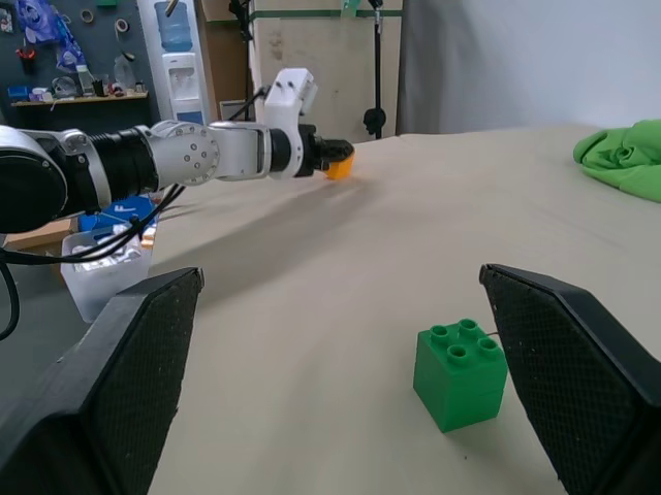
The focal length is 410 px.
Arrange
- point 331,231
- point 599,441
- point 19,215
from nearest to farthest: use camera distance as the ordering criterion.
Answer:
1. point 599,441
2. point 19,215
3. point 331,231

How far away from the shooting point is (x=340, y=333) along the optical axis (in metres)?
0.260

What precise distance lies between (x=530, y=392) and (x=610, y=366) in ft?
0.078

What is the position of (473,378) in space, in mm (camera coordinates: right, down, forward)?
(67, 60, 182)

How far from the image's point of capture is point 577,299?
2.85 inches

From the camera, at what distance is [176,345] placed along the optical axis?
8.3 cm

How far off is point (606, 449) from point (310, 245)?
31.5 cm

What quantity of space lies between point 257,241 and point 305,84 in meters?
0.185

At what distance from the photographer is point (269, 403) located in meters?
0.212

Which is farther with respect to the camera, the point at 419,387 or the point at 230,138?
the point at 230,138

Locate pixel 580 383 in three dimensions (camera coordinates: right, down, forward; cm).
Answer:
(4.2, 2.3, 6.6)

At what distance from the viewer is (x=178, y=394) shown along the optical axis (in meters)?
0.084

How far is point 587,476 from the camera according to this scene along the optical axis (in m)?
0.065

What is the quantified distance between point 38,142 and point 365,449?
0.296m

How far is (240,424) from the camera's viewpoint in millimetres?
201

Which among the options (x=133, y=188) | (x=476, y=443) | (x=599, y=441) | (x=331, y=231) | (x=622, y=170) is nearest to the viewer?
(x=599, y=441)

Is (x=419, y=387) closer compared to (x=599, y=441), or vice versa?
(x=599, y=441)

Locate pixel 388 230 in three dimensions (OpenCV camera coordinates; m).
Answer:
(0.062, -0.015, 0.395)

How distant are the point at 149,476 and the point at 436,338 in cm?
15.0

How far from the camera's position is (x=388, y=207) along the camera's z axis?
449 millimetres

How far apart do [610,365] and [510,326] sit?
0.097ft

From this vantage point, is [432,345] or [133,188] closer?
[432,345]

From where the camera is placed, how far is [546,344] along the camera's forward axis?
0.076 metres
